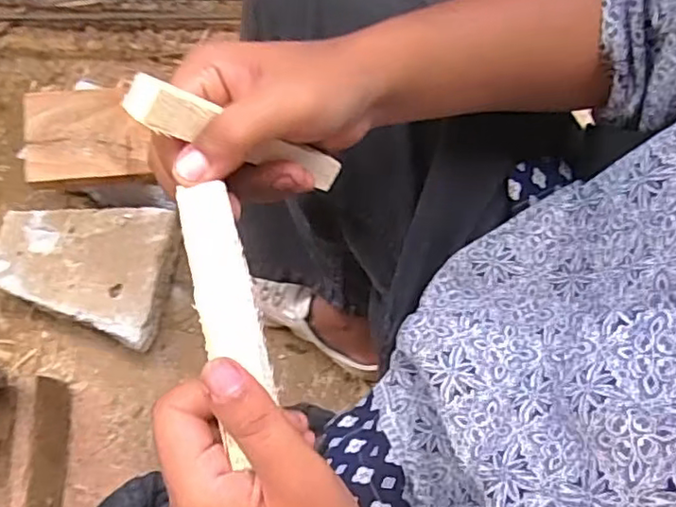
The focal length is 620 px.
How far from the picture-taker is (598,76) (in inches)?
15.11

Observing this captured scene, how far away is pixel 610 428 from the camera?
0.25 m

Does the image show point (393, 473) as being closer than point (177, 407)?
No

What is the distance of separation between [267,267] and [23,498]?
1.149 feet

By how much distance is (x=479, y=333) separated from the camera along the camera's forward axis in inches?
14.46

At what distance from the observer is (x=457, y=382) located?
352mm

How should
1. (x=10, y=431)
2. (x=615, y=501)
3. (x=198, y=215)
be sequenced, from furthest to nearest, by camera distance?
(x=10, y=431) > (x=198, y=215) > (x=615, y=501)

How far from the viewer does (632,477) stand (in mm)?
228

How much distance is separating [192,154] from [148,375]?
581 millimetres

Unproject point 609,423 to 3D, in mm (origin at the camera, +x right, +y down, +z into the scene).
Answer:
(108, 67, 248)

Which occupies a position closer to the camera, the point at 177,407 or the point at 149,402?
the point at 177,407

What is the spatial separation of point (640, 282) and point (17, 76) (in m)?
0.91

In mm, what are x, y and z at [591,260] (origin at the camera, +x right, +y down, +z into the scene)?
(140, 4, 345)

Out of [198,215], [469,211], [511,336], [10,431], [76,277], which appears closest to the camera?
[198,215]

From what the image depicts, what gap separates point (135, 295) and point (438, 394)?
485 mm

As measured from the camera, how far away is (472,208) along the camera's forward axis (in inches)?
17.26

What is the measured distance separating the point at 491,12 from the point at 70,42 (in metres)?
0.77

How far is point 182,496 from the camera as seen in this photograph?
0.25 meters

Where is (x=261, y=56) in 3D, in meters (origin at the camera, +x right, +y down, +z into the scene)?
(-0.037, -0.095, 0.296)

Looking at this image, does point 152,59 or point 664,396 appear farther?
point 152,59

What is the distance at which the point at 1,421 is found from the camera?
0.63m

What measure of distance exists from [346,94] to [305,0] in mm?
162

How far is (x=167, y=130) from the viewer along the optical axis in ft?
0.88
